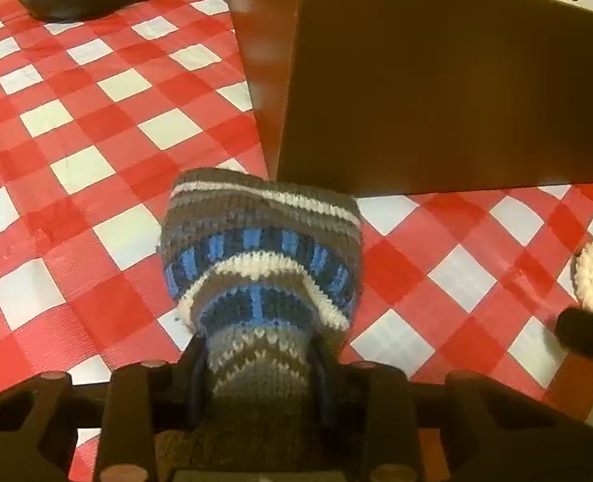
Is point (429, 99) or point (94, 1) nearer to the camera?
point (429, 99)

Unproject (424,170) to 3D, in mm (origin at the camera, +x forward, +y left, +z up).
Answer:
(218, -63, 34)

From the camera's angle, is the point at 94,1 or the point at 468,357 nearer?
the point at 468,357

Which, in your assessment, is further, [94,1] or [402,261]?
[94,1]

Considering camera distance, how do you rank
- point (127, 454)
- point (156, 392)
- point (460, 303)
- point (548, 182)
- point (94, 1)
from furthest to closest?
point (94, 1)
point (548, 182)
point (460, 303)
point (156, 392)
point (127, 454)

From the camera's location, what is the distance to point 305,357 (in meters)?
0.12

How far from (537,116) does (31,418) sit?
230 millimetres

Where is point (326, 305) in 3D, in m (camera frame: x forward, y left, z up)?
(0.153, -0.010, -0.021)

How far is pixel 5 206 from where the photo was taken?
0.19 meters

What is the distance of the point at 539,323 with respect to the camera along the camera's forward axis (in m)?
0.20

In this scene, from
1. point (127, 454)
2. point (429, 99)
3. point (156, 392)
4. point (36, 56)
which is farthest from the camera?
point (36, 56)

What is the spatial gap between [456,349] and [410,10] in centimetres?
13.6

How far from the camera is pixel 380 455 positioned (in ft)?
0.22

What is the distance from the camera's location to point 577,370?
0.18m

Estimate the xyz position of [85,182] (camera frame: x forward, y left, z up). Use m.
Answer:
(0.210, 0.104, 0.029)

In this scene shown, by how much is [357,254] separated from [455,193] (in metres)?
0.10

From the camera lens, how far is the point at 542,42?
0.16 meters

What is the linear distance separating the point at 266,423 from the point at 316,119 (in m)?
0.12

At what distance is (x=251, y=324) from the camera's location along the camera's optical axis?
12.7cm

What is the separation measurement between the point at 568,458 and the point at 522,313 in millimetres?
155

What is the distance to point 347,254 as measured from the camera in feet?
0.54

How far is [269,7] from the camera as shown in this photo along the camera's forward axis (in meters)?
0.18

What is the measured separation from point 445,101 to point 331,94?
0.05 m
